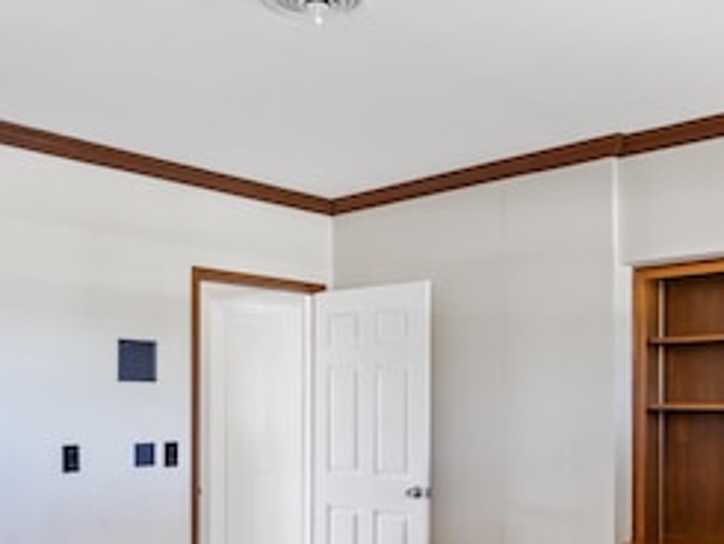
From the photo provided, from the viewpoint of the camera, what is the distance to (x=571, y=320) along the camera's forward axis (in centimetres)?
423

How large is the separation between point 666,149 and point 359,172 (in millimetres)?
1466

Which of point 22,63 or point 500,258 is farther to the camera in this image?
point 500,258

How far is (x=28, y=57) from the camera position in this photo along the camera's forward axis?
10.6 ft

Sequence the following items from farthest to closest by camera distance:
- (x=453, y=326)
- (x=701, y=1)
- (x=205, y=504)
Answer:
(x=205, y=504) → (x=453, y=326) → (x=701, y=1)

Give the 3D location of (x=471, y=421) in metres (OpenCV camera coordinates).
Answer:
(0.54, 0.75, 4.61)

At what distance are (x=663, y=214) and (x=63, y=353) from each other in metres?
2.62

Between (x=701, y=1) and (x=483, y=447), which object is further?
(x=483, y=447)

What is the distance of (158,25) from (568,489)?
102 inches

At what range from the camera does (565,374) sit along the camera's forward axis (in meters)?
4.21

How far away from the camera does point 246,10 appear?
2.84 meters

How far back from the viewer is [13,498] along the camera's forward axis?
3.81m

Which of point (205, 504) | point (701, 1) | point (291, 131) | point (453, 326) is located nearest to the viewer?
point (701, 1)

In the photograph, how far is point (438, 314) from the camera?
4804mm

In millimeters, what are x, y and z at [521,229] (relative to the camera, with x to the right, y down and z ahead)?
(756, -188, 4485)

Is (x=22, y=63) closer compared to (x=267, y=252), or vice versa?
(x=22, y=63)

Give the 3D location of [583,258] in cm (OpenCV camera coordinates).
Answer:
(99, -5, 423)

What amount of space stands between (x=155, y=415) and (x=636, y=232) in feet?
7.59

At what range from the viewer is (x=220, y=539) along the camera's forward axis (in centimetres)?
619

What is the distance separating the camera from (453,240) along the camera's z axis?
4.77 meters

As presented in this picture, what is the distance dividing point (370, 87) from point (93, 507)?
2.15 metres

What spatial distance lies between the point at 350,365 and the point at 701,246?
1878 mm

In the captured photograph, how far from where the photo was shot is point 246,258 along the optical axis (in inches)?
191
